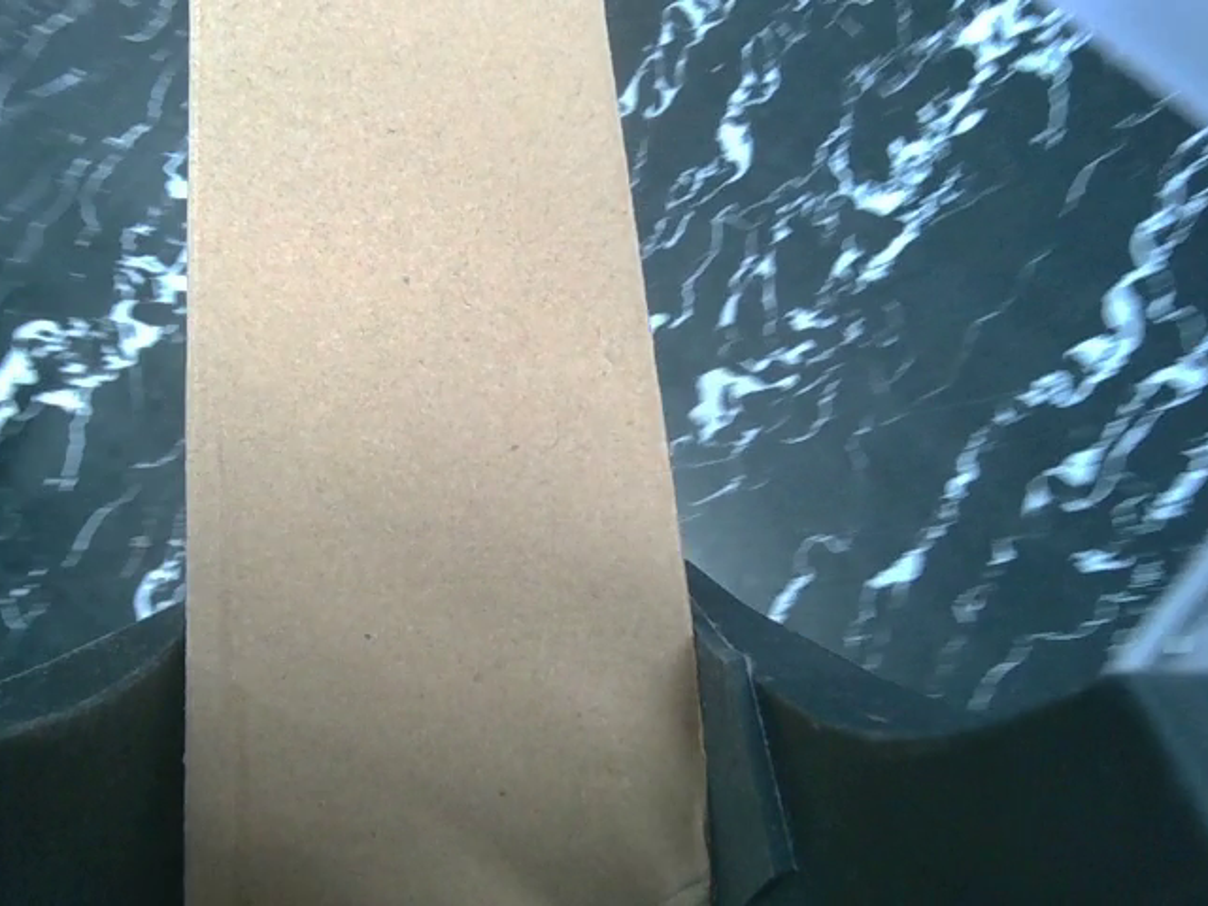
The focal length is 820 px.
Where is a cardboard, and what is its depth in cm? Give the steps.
Pixel: (448, 721)
Opposite edges: (189, 453), (665, 453)
Span in the image = 665 - 189 = 476 px
Actual span ≈ 5.7 cm
Depth = focal length · actual span / span in the image = 820 · 5.7 / 476 = 9.8 cm
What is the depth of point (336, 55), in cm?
11.2
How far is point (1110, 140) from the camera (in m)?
0.438
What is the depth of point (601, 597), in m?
0.097
